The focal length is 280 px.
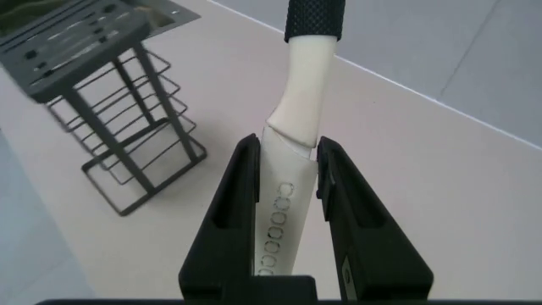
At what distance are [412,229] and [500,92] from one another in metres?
0.267

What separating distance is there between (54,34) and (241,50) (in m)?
0.363

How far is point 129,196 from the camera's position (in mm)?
368

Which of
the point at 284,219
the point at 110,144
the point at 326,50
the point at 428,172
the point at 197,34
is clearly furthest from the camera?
the point at 197,34

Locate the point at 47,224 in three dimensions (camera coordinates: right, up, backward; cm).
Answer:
(-28.7, -9.1, -35.2)

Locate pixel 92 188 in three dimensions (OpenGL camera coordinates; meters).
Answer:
(-0.247, -0.048, -0.381)

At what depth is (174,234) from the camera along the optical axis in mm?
339

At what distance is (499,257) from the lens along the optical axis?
315 mm

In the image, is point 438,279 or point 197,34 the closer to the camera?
point 438,279

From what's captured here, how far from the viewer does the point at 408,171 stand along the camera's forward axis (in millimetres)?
385

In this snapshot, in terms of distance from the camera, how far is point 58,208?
36.5 cm

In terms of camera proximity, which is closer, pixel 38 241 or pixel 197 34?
pixel 38 241

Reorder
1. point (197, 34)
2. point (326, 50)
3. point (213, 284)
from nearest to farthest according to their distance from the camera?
point (213, 284)
point (326, 50)
point (197, 34)

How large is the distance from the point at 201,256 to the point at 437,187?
1.271 feet

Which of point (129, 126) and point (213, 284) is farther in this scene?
point (129, 126)

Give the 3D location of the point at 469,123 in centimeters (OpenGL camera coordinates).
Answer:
(31.6, 4.9, -43.7)

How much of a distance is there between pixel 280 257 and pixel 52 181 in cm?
40.8

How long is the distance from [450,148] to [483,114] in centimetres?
9.9

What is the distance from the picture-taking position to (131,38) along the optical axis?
0.246 metres

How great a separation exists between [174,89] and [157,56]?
12.0 cm

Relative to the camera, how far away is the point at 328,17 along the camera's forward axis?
0.093 metres

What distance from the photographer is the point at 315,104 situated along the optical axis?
0.103m

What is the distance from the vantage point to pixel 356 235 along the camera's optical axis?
7.3cm
